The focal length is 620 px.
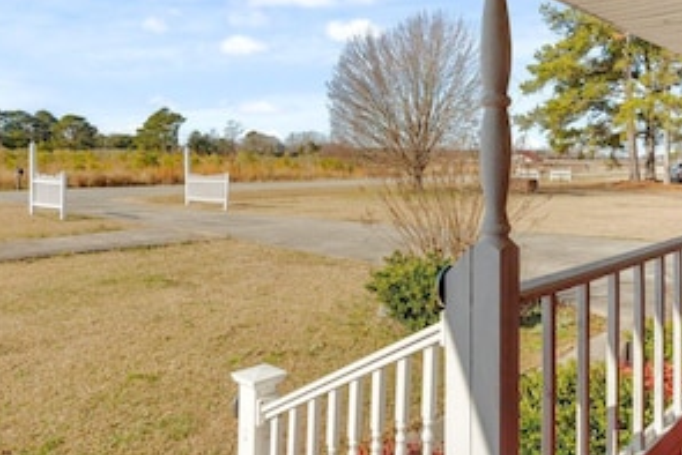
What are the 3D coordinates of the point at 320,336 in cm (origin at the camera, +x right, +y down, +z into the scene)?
(-13, 101, 625)

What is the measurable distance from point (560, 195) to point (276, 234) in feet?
28.2

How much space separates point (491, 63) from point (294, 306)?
6.06 m

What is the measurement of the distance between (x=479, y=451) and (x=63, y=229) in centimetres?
1174

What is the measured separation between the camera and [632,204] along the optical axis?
1514 centimetres

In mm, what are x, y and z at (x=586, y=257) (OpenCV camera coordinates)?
(3486, 427, 8413)

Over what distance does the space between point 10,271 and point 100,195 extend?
969 centimetres

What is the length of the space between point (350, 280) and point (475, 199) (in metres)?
2.59

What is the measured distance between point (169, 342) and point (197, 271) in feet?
9.16

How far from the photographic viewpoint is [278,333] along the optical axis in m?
6.37

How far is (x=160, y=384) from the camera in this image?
17.4 feet

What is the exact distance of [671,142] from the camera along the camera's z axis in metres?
18.2

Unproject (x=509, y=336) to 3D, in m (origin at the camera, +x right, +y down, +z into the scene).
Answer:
(0.39, 0.25, 1.41)

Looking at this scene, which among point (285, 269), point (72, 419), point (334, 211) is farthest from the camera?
point (334, 211)

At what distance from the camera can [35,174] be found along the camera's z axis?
14.1 metres

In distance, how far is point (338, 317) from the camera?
678 cm

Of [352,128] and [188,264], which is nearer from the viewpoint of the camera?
[352,128]

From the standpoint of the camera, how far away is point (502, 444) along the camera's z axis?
1.46 m

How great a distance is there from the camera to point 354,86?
7.25 m

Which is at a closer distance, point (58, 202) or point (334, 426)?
point (334, 426)

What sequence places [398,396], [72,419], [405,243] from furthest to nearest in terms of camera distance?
[405,243] → [72,419] → [398,396]

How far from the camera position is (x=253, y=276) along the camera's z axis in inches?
340

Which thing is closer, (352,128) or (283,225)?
(352,128)
